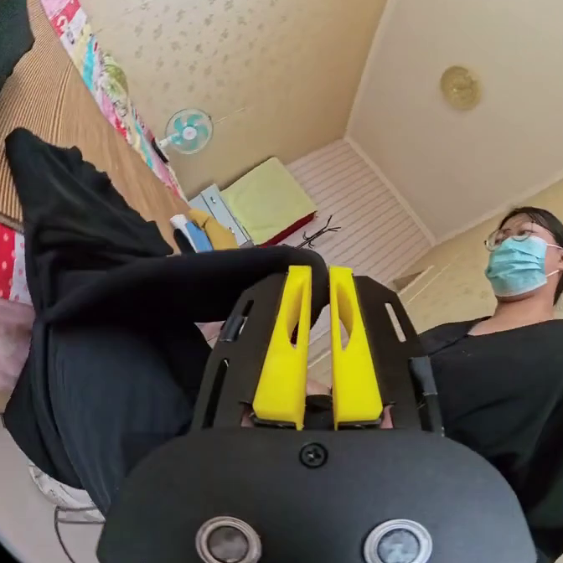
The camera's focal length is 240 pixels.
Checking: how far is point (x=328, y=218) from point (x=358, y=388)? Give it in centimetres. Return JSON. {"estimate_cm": 346}
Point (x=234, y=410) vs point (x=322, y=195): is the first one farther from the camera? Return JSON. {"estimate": false}
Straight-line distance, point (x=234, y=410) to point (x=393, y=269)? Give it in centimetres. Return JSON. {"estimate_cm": 357}
